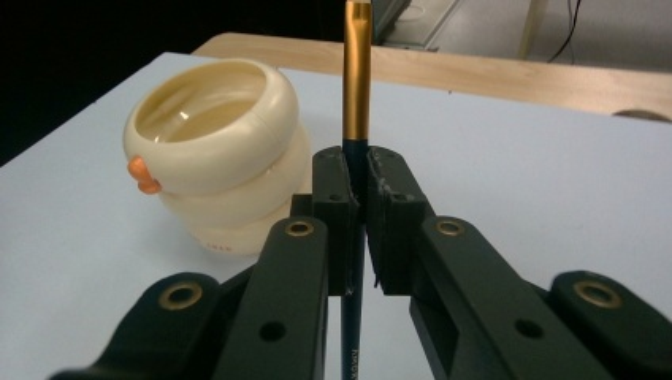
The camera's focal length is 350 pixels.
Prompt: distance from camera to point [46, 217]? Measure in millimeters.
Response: 301

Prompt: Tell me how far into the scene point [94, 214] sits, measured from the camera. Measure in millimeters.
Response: 292

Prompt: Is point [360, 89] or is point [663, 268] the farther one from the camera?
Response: point [663, 268]

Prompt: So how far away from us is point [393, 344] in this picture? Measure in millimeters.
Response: 183

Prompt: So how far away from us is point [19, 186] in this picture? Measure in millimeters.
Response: 339

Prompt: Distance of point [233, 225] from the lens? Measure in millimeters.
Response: 206

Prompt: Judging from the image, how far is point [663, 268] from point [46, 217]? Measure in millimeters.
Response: 445

